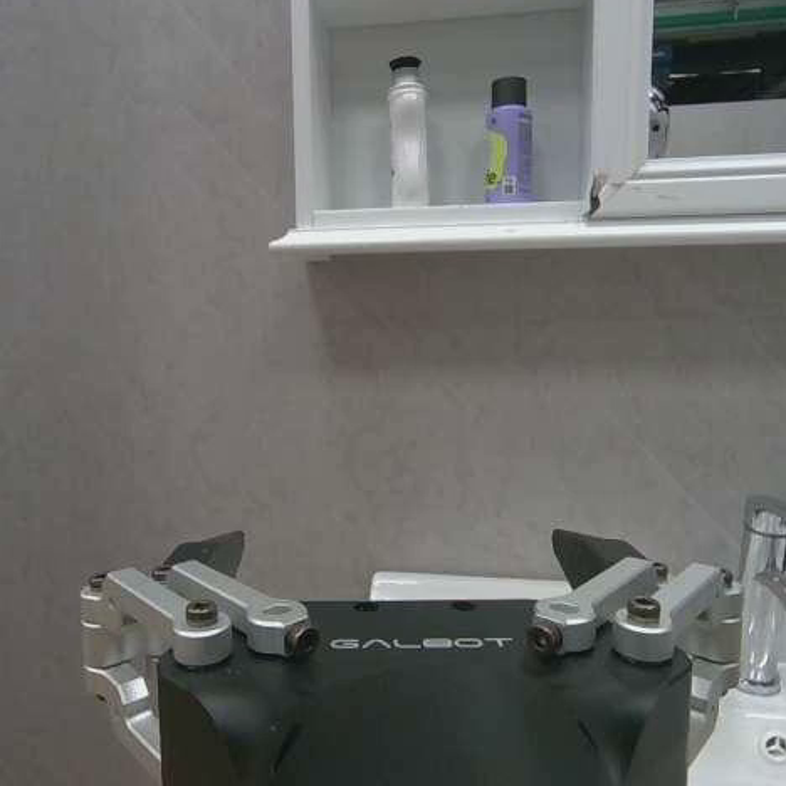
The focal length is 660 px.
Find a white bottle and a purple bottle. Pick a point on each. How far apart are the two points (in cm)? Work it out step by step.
White bottle: pixel (408, 93), depth ≈ 62.6 cm
Purple bottle: pixel (509, 121), depth ≈ 60.4 cm
Difference across the image ≈ 9.8 cm
Depth difference = 62.6 - 60.4 = 2.2 cm
Distance = sqrt(difference across the image^2 + depth difference^2) = sqrt(9.8^2 + 2.2^2) = 10.0 cm
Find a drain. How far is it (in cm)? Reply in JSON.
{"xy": [775, 744], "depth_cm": 59.0}
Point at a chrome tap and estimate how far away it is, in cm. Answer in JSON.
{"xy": [775, 521], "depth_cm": 58.8}
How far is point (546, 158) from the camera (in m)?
0.685
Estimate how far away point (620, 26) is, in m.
0.551
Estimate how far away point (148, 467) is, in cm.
80.1
